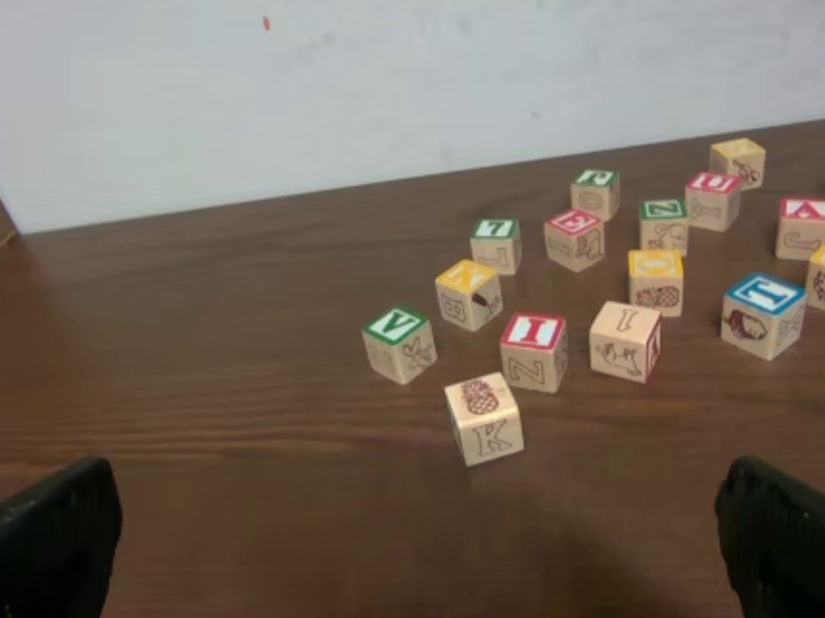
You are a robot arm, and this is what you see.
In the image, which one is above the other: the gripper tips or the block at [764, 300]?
the block at [764, 300]
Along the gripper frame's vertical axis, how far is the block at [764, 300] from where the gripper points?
8.4 cm down
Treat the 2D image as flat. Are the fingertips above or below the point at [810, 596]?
above
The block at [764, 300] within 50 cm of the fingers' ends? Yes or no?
yes
